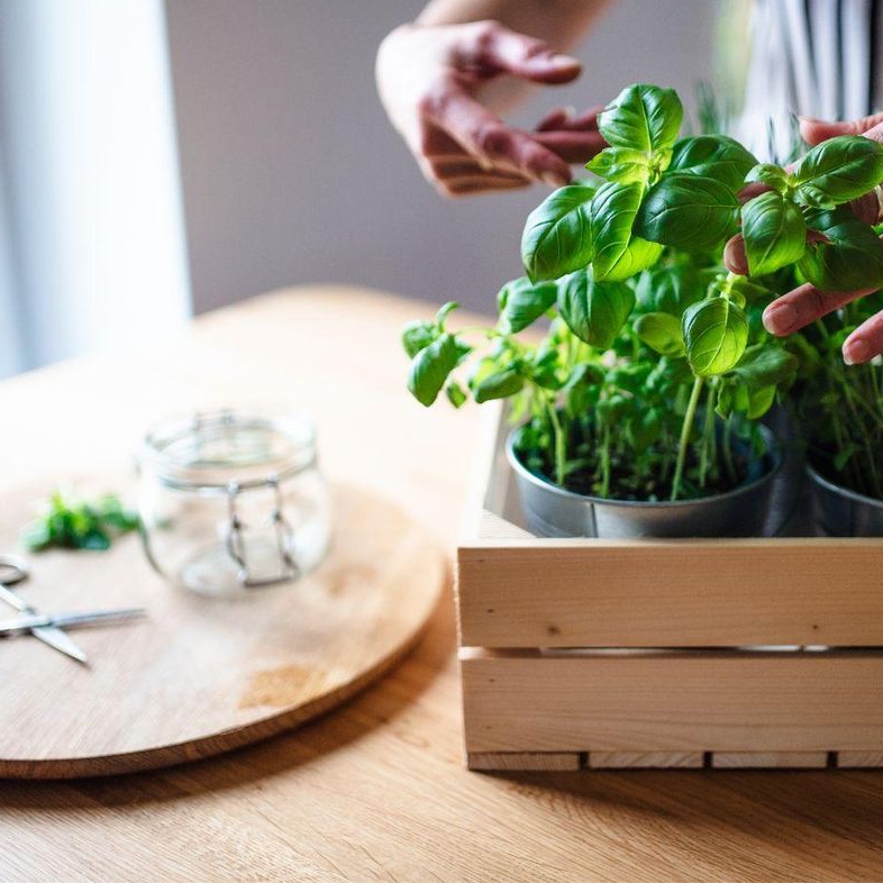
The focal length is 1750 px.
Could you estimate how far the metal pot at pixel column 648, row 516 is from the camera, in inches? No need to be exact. 32 inches
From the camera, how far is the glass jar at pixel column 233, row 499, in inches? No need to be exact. 37 inches
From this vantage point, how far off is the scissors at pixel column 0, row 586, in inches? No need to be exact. 38 inches
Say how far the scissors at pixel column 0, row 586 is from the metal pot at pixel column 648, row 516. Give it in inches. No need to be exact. 15 inches
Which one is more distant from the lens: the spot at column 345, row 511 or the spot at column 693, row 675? The spot at column 345, row 511
